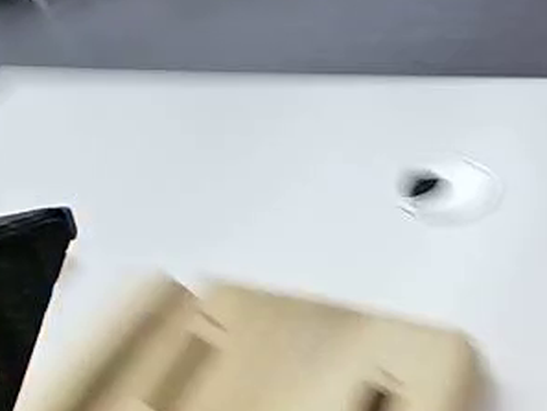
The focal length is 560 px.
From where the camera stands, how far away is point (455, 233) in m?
0.286

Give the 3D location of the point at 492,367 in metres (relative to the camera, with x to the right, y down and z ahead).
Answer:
(0.087, 0.064, 0.217)

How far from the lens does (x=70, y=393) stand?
25.1 cm

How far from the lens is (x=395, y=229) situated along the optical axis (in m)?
0.305

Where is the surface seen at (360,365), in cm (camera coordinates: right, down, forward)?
(3.2, 5.9, 20.5)

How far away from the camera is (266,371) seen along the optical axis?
21.9 cm

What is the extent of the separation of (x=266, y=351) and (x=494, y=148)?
19.7cm

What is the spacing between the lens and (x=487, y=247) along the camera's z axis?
0.270 m

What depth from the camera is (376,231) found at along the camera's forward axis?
309mm

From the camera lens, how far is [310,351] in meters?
0.218

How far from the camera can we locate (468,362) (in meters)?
0.195

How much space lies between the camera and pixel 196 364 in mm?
235

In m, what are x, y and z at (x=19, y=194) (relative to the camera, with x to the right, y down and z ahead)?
(-0.219, -0.010, 0.505)
